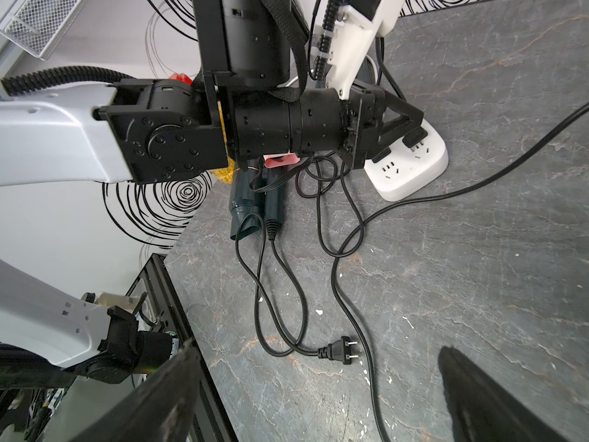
Within the frame, could more equal-width items be lined up side by side to the right of the white power strip than to its left?
A) yes B) no
=> B) no
If a grasp were aimed at the exact centre of this view, on which side of the gripper would the white power strip be, right or left?
A) left B) right
=> B) right
